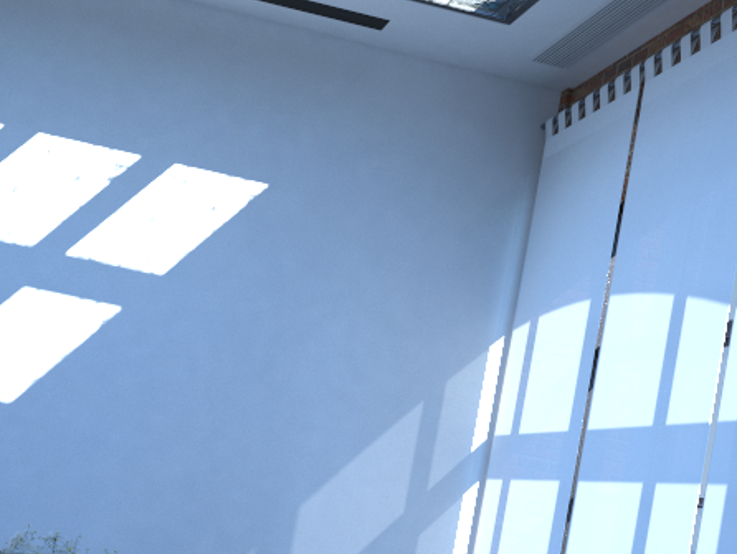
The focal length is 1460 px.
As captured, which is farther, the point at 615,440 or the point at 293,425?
the point at 293,425

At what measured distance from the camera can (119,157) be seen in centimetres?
811

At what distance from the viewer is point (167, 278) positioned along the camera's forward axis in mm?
8088

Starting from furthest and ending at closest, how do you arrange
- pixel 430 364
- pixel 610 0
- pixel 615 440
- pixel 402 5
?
pixel 430 364, pixel 402 5, pixel 610 0, pixel 615 440

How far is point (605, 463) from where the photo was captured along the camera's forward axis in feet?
22.4

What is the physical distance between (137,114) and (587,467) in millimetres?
3151

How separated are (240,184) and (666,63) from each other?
7.91 ft

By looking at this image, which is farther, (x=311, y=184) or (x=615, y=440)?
(x=311, y=184)

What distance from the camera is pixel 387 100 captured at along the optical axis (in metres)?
8.55

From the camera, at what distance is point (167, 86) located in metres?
8.22

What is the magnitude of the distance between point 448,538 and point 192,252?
2.17m

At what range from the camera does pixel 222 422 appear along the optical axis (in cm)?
806

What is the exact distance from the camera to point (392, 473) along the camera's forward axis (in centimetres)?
828

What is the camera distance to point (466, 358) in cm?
848

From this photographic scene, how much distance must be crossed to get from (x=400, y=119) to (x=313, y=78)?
22.0 inches

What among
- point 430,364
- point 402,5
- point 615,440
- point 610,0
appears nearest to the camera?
point 615,440

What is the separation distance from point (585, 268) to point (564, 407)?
2.36 feet

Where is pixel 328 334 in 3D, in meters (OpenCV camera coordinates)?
(-0.23, 0.33, 8.28)

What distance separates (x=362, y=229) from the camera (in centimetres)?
842

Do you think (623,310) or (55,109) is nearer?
(623,310)

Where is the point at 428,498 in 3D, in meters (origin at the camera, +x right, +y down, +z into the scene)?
(0.34, 1.26, 8.31)

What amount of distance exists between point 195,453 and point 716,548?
10.6 feet

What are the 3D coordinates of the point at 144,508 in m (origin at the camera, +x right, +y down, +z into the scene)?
(-1.22, 1.27, 7.89)
